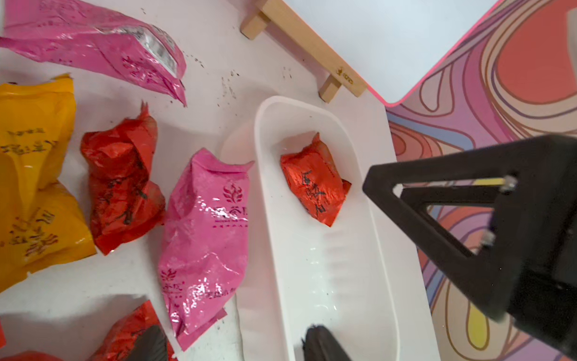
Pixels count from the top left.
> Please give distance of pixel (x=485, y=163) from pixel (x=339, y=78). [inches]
12.0 inches
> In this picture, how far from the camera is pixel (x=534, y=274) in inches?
5.4 inches
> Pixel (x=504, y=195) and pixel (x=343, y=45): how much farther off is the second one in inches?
11.0 inches
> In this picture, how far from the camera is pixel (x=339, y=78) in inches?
16.9 inches
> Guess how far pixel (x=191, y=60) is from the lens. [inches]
11.8 inches
